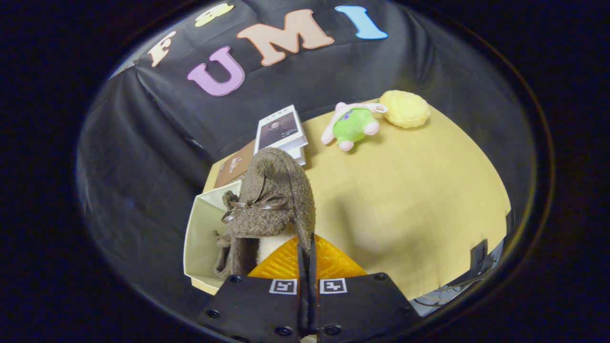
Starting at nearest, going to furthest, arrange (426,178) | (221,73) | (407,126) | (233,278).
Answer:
1. (233,278)
2. (426,178)
3. (407,126)
4. (221,73)

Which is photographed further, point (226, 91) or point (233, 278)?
point (226, 91)

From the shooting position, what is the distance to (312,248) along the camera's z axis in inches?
4.56

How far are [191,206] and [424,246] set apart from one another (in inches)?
40.92

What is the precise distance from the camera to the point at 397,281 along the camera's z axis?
0.703 ft

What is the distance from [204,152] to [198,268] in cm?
90.7

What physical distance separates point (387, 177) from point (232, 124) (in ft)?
2.792

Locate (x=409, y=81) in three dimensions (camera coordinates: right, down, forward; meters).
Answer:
(0.529, -0.582, 0.534)

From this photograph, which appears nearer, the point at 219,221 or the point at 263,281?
the point at 263,281

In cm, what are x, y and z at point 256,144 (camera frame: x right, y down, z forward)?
(-17.5, -12.7, 48.9)

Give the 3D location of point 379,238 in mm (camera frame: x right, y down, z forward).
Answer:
(155, 153, 293)

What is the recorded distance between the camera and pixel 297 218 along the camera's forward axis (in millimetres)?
136

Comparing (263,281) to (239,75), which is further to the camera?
(239,75)

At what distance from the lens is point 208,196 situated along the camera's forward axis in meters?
0.375

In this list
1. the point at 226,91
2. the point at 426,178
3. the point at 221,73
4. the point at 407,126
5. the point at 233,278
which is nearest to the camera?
the point at 233,278

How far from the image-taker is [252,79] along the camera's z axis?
1.893 ft

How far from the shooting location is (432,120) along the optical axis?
1.232 feet

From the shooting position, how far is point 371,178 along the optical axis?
38.7 cm

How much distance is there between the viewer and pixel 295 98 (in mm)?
694

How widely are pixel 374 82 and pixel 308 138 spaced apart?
1.651 feet

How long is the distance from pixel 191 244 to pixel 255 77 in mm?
806

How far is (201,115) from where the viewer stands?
2.246 feet

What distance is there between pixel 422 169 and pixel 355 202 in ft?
0.693
